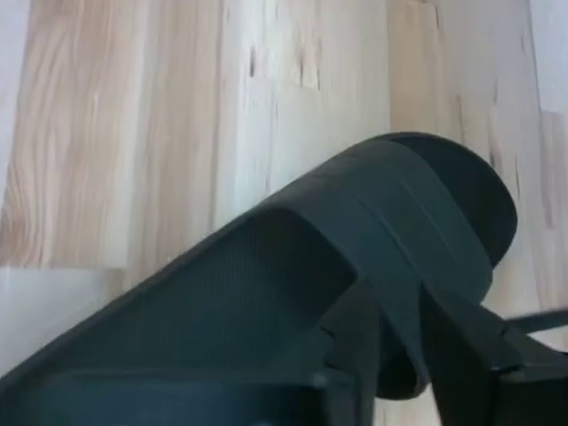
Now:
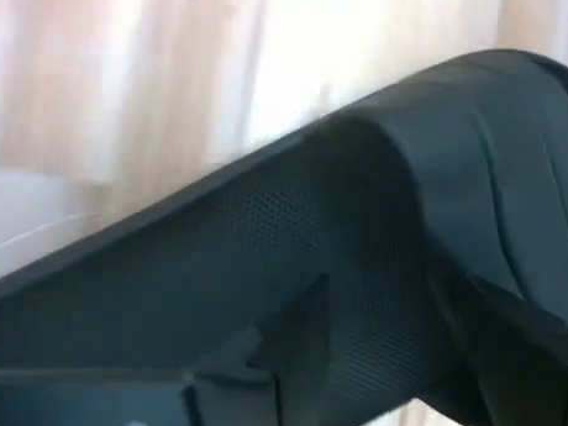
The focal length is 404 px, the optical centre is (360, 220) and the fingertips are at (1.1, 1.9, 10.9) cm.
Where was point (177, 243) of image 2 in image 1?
[173, 294]
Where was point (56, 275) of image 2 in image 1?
[101, 323]
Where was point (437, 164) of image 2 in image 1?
[343, 230]
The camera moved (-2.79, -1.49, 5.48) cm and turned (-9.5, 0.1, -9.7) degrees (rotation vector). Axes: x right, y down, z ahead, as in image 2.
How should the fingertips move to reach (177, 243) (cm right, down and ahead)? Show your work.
Match in image 1: (173, 294)
Lens distortion: small
Corrected for the turn = (173, 294) rotated by (9.5, -0.1, 9.7) degrees = (170, 194)
Shift in y = 194 - 243 = -49 px
Pixels from centre = 194 - 220 = -26 px
Depth = (focal length × move down - pixels from centre × move ahead) / shift = (404 × (-1.49) - (-26) × 5.48) / (-49) = (-601.96 - (-142.48)) / (-49) = -459.48 / (-49) = 9.4 cm
Right of the camera = (x - centre x) × depth / focal length = (177 - 360) × 9.4 / 404 = -4.3 cm
Down from the camera = (y - centre y) × depth / focal length = (243 - 220) × 9.4 / 404 = 0.5 cm
From the fingertips = (right, down, depth) - fingertips = (-4.3, 0.5, 9.4) - (1.1, 1.9, 10.9) = (-5.4, -1.4, -1.5) cm
Between the fingers? no
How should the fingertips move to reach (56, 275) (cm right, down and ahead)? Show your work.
Match in image 1: (101, 323)
Lens distortion: small
Corrected for the turn = (101, 323) rotated by (9.5, -0.1, 9.7) degrees = (97, 210)
Shift in y = 210 - 275 = -65 px
Pixels from centre = 210 - 220 = -10 px
Depth = (focal length × move down - pixels from centre × move ahead) / shift = (404 × (-1.49) - (-10) × 5.48) / (-65) = (-601.96 - (-54.8)) / (-65) = -547.16 / (-65) = 8.4 cm
Right of the camera = (x - centre x) × depth / focal length = (56 - 360) × 8.4 / 404 = -6.3 cm
Down from the camera = (y - centre y) × depth / focal length = (275 - 220) × 8.4 / 404 = 1.1 cm
From the fingertips = (right, down, depth) - fingertips = (-6.3, 1.1, 8.4) - (1.1, 1.9, 10.9) = (-7.4, -0.8, -2.5) cm
Between the fingers? no
